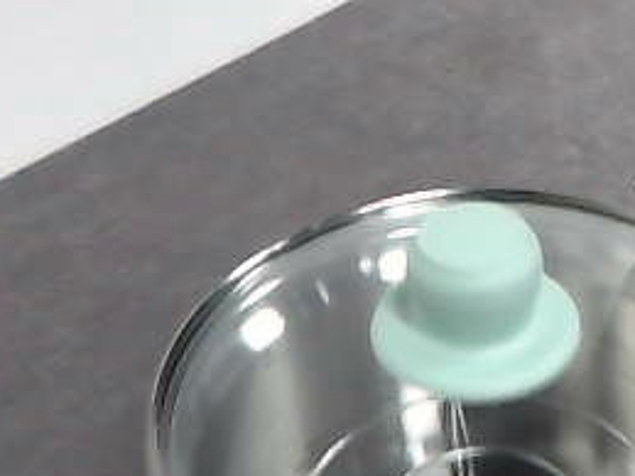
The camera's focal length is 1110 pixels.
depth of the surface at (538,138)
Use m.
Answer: That's 0.628 meters.
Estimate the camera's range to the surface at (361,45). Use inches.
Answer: Around 29.2 inches.
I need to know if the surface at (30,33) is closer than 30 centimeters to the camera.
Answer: No
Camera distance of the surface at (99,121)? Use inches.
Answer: Looks like 27.2 inches.
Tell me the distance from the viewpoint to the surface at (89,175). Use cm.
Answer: Roughly 64.6 centimeters from the viewpoint.
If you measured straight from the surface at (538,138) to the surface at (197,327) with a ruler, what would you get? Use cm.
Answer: About 37.1 centimeters.
